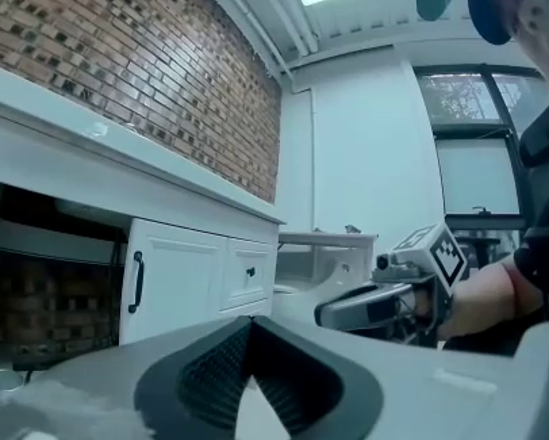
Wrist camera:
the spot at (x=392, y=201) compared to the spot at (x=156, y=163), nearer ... the spot at (x=156, y=163)
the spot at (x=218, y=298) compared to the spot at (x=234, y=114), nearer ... the spot at (x=218, y=298)
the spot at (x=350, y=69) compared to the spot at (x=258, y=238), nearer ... the spot at (x=258, y=238)
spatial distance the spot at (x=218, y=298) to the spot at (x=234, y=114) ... 1.266 m
